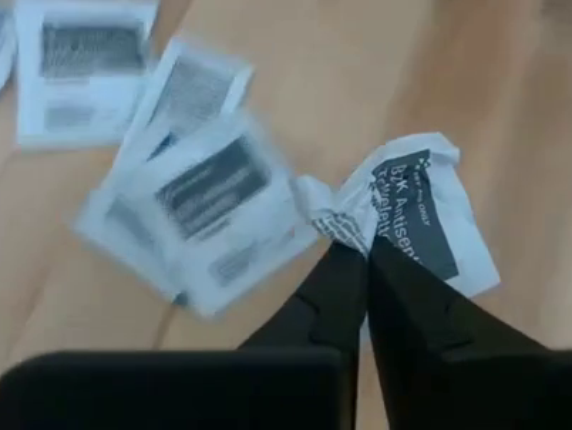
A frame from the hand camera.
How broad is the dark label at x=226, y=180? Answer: approx. 2.0cm
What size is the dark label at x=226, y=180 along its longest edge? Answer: approx. 3.5cm
